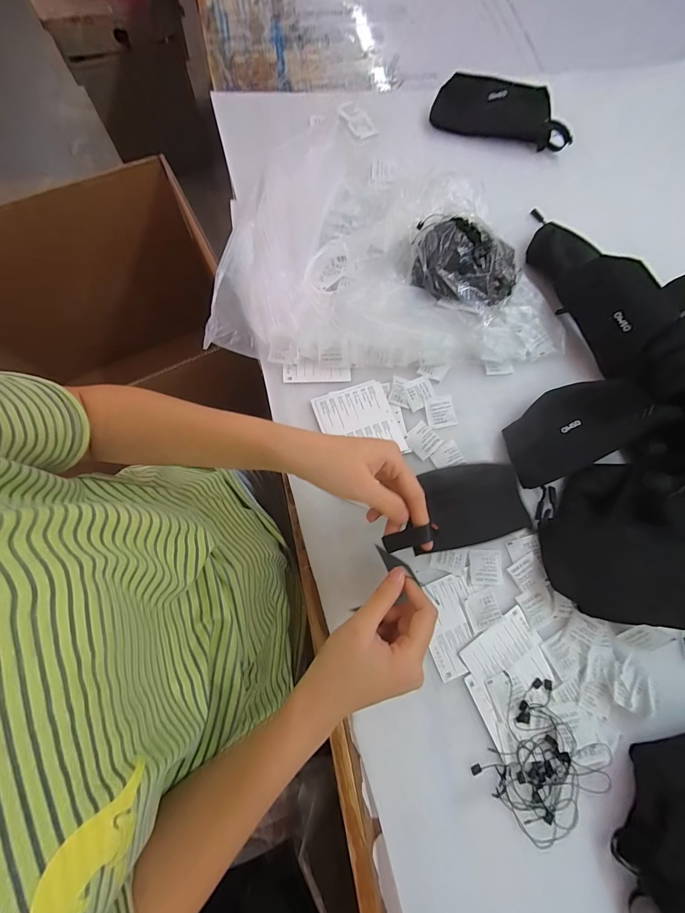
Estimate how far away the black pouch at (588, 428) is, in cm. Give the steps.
Edges: (522, 487), (672, 409)
Physical size ≈ 21.1 cm
Size in pixels = √((672 − 522)² + (487 − 409)²) = 169 px
Focal length ≈ 360 px
Depth = focal length × physical size / size in pixels = 360 × 21.1 / 169 = 44.9 cm
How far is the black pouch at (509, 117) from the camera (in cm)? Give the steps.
Edges: (430, 110), (572, 137)
Physical size ≈ 23.8 cm
Size in pixels = √((572 − 430)² + (137 − 110)²) = 145 px
Depth = focal length × physical size / size in pixels = 360 × 23.8 / 145 = 59.1 cm
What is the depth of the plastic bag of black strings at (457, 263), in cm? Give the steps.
Edges: (410, 272), (517, 272)
Physical size ≈ 14.4 cm
Size in pixels = 517 − 410 = 107 px
Depth = focal length × physical size / size in pixels = 360 × 14.4 / 107 = 48.4 cm
